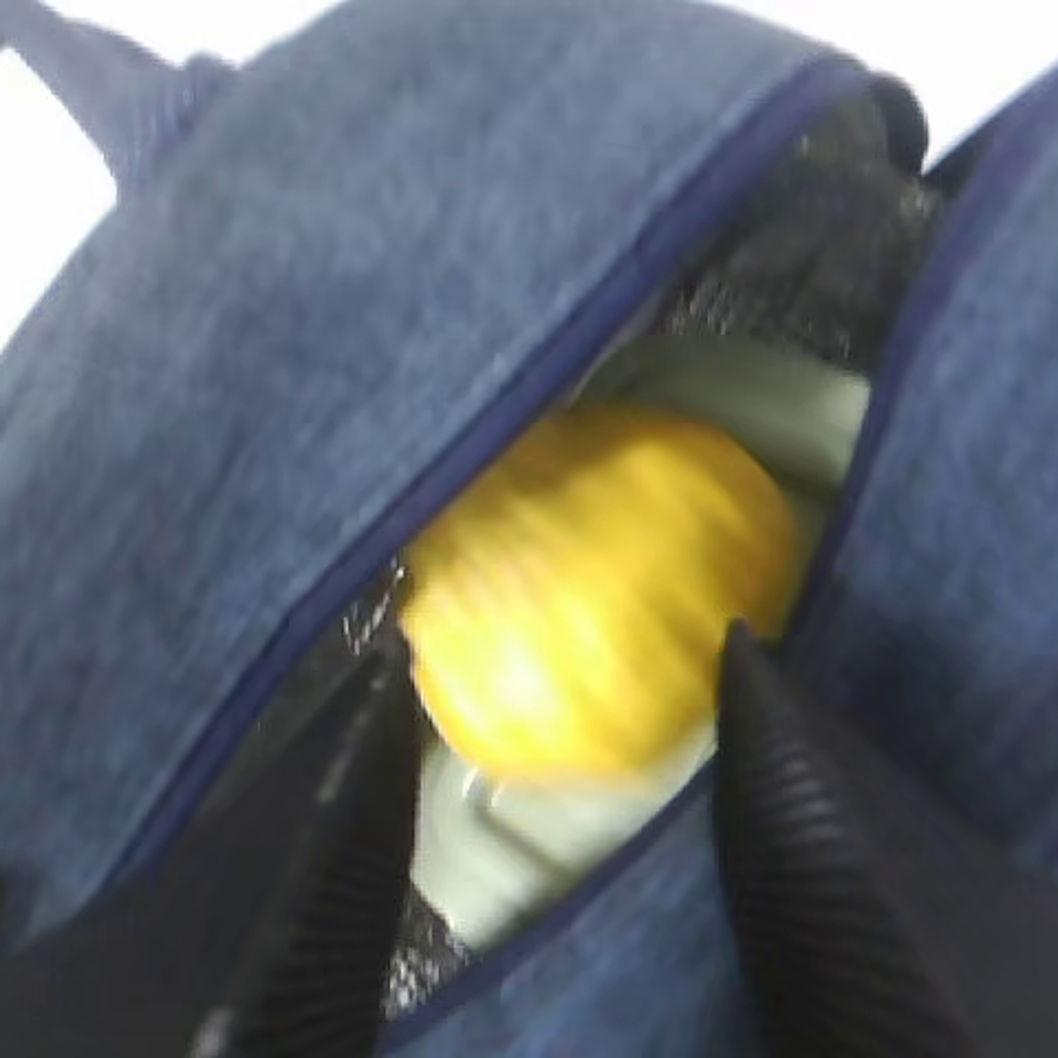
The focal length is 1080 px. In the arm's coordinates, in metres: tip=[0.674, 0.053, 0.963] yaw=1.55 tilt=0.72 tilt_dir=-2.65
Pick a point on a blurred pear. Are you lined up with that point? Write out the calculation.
Blurred pear: pixel (594, 585)
Spot straight below the gripper: (565, 715)
Gap right in the image ≈ 0.005 m
Gap up in the image ≈ 0.014 m
Image right, in the arm's axes = (cos(yaw), sin(yaw)) = (cos(1.55), sin(1.55)) = (0.021, 1.000)
Image up, in the arm's axes = (-sin(yaw), cos(yaw)) = (-1.000, 0.021)
Move = gap right · image right + gap up · image up = 0.005 · (0.021, 1.000) + 0.014 · (-1.000, 0.021) = (-0.014, 0.005) m
New position = tip + move = (0.674, 0.053) + (-0.014, 0.005) = (0.660, 0.058) m
Distance to move = √((-0.014)² + 0.005²) = 0.015 m
Lined up (within 0.02 m)? 0.015 < 0.02, so yes
